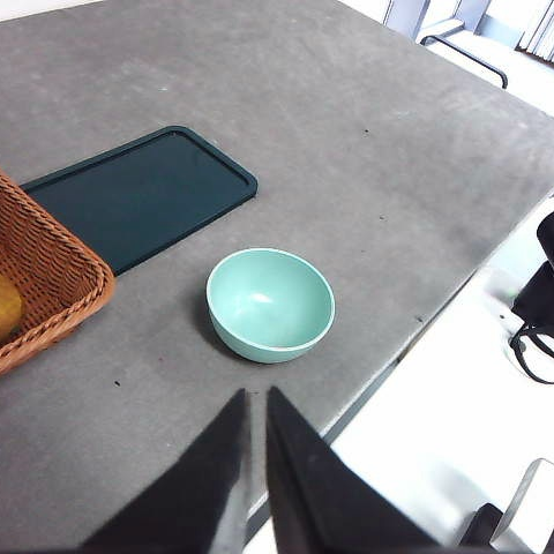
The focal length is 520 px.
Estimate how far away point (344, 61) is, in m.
0.95
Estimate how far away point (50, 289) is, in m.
0.49
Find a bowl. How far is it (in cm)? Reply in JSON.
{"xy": [270, 302], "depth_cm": 53.5}
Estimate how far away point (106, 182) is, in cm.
61.8
